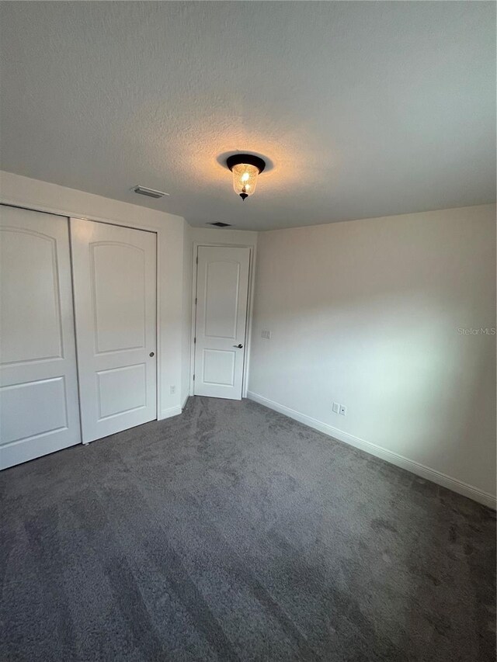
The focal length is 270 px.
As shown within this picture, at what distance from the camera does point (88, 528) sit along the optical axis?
1.79 m

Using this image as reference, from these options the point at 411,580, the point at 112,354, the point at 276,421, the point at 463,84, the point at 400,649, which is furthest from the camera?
the point at 276,421

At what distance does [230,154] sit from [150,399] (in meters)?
2.60

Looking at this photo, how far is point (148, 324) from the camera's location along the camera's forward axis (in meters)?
2.94

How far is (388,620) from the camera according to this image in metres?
1.39

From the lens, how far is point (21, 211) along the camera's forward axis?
2062 millimetres

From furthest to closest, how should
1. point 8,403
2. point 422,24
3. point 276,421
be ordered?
point 276,421 → point 8,403 → point 422,24

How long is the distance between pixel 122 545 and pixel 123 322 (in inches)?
72.1

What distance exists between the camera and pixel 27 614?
133 centimetres

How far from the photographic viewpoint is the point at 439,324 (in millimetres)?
2326

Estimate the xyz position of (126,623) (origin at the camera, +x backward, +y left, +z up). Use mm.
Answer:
(-1309, 588, -1406)

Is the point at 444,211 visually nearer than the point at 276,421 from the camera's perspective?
Yes

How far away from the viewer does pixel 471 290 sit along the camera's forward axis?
2.17 metres

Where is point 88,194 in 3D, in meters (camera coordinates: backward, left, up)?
(-2.33, 1.37, 1.17)

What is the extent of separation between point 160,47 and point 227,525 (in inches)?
96.5

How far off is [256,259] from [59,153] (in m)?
2.42

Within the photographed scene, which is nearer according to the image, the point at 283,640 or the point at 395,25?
the point at 395,25

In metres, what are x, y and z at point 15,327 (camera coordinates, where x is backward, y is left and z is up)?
(-2.15, 1.83, 0.02)

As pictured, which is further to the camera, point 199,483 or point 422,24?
point 199,483

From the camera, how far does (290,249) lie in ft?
11.0

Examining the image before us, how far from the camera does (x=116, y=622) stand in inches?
51.6

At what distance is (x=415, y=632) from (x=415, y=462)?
55.4 inches

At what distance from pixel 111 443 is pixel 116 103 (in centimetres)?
272
